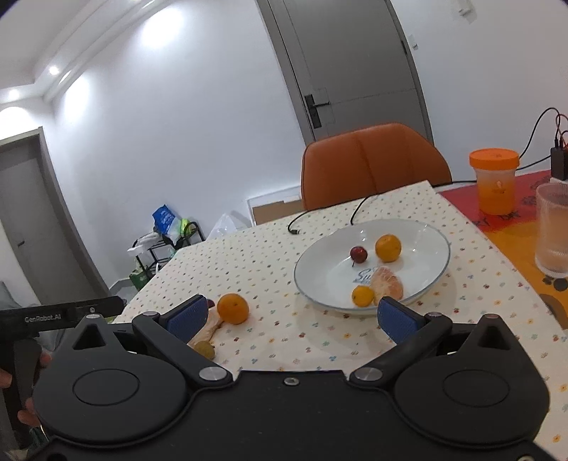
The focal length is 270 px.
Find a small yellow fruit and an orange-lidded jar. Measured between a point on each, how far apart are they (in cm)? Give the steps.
Small yellow fruit: pixel (363, 295), depth ≈ 29.4 cm
Orange-lidded jar: pixel (494, 181), depth ≈ 35.3 cm
Offset in the image plane ≈ 31.4 cm
Depth offset = 35.3 - 29.4 = 5.9 cm
Straight-line distance = sqrt(offset in the image plane^2 + depth offset^2) = sqrt(31.4^2 + 5.9^2) = 31.9 cm
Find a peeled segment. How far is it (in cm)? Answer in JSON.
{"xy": [389, 283], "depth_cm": 28.9}
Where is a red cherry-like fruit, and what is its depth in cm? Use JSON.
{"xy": [359, 254], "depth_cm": 37.7}
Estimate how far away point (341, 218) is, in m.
0.569
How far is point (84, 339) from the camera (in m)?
0.062
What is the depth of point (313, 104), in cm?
161.2
